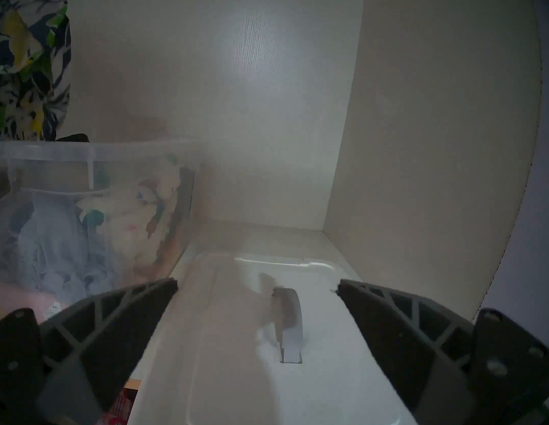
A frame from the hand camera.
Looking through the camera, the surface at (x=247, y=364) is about 25.9 cm away.
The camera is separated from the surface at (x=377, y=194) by 49.7 cm.
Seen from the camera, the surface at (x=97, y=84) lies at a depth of 57.0 cm.
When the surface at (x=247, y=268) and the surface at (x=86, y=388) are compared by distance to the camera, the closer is the surface at (x=86, y=388).
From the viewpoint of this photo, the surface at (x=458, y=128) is 30.6 cm away.
